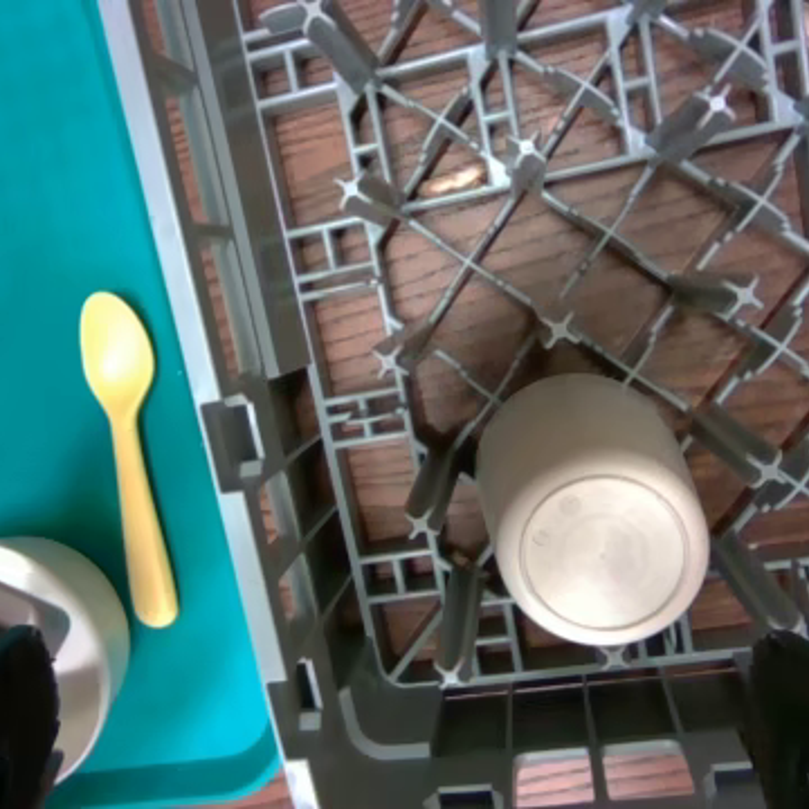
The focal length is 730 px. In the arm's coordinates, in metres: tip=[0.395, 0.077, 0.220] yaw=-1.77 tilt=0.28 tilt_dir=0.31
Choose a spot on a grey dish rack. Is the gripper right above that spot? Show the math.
Grey dish rack: at (416, 711)
Going straight down, the gripper lands at: (470, 391)
Offset right in the picture ≈ -0.018 m
Offset up in the picture ≈ -0.134 m
Picture right, in the arm's axes = (cos(yaw), sin(yaw)) = (cos(-1.77), sin(-1.77)) = (-0.198, -0.980)
Picture up, in the arm's axes = (-sin(yaw), cos(yaw)) = (0.980, -0.198)
Move = offset right × picture right + offset up × picture up = -0.018 × (-0.198, -0.980) + (-0.134) × (0.980, -0.198) = (-0.128, 0.044) m
Goal = tip + move = (0.395, 0.077) + (-0.128, 0.044) = (0.267, 0.121) m
Length of the move = √((-0.128)² + 0.044²) = 0.135 m
Lined up (within 0.02 m)? 0.135 ≥ 0.02, so no
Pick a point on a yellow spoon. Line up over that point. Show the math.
Yellow spoon: at (117, 351)
Going straight down, the gripper lands at: (470, 391)
Offset right in the picture ≈ -0.157 m
Offset up in the picture ≈ 0.012 m
Picture right, in the arm's axes = (cos(yaw), sin(yaw)) = (cos(-1.77), sin(-1.77)) = (-0.198, -0.980)
Picture up, in the arm's axes = (-sin(yaw), cos(yaw)) = (0.980, -0.198)
Move = offset right × picture right + offset up × picture up = -0.157 × (-0.198, -0.980) + 0.012 × (0.980, -0.198) = (0.043, 0.151) m
Goal = tip + move = (0.395, 0.077) + (0.043, 0.151) = (0.438, 0.228) m
Length of the move = √(0.043² + 0.151²) = 0.157 m
Lined up already (within 0.02 m)? 0.157 ≥ 0.02, so no
